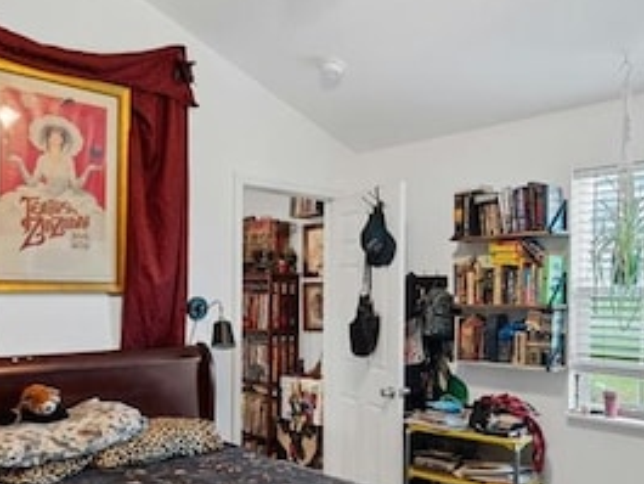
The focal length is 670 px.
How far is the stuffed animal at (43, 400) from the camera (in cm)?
266.6
